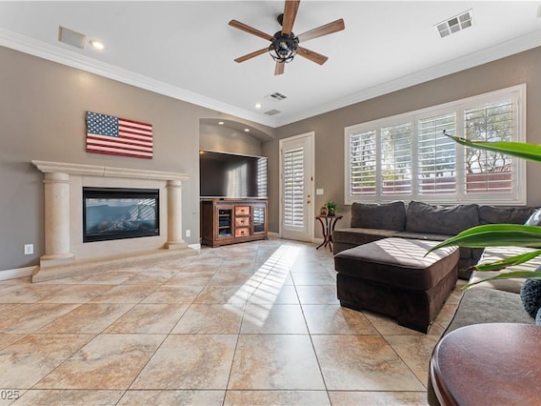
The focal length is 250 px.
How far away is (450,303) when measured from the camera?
214 cm

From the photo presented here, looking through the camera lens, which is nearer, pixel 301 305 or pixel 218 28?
pixel 301 305

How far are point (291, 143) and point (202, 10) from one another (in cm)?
340

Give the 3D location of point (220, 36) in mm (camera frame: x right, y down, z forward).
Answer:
(-584, -1952, 2894)

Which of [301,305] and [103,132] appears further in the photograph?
[103,132]

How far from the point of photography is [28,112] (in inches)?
118

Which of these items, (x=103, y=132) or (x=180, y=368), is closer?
(x=180, y=368)

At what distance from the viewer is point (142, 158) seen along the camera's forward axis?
392 cm

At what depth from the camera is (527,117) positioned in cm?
296

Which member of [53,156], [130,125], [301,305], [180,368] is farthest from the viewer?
[130,125]

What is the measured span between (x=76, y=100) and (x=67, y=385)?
351cm

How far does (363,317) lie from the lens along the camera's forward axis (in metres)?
1.91

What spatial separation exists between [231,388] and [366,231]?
2991 mm

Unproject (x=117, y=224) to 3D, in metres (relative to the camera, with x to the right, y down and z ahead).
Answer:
(-2.26, 0.32, 3.65)

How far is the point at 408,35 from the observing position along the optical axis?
2889 millimetres

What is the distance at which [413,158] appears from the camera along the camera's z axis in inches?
151

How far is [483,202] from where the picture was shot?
130 inches

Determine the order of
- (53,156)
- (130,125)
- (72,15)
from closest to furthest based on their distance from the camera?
(72,15)
(53,156)
(130,125)

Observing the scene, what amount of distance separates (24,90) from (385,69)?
4751 millimetres

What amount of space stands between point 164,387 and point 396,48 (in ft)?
13.3

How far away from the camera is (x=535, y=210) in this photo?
2.80 metres

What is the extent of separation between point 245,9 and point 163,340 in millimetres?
3029

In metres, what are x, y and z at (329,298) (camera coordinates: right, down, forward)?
(0.54, 0.88, 2.26)
